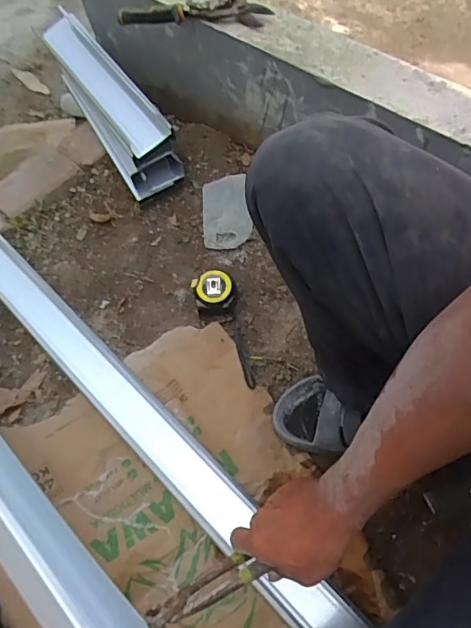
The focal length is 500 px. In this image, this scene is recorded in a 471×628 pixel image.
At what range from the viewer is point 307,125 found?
38.7cm

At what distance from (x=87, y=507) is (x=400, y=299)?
1.778 feet

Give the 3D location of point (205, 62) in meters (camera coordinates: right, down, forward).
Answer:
(-0.049, -0.424, 0.833)

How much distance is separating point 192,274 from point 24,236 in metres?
0.34

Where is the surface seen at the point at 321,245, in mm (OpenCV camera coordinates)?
(68, -54, 388)

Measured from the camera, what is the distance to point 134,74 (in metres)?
1.04

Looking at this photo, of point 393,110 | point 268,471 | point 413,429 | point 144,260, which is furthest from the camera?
point 144,260

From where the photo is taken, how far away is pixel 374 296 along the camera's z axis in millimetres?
397

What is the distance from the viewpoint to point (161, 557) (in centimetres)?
68.2

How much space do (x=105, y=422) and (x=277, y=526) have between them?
363 millimetres

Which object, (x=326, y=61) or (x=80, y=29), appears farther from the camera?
(x=80, y=29)

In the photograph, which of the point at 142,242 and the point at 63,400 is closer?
the point at 63,400

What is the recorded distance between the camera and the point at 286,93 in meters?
0.75

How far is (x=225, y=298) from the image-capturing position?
791mm

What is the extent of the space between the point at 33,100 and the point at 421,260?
1407 millimetres

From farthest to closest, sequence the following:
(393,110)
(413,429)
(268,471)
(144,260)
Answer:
(144,260) → (268,471) → (393,110) → (413,429)

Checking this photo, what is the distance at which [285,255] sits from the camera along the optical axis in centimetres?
40.7

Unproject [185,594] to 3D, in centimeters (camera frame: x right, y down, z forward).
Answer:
(-4.9, 27.9, 50.8)

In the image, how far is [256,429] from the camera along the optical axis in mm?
737

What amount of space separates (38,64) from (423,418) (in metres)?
1.59

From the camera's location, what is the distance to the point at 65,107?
1.39 m

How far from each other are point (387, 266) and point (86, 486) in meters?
0.55

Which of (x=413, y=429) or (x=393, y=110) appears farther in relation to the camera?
(x=393, y=110)
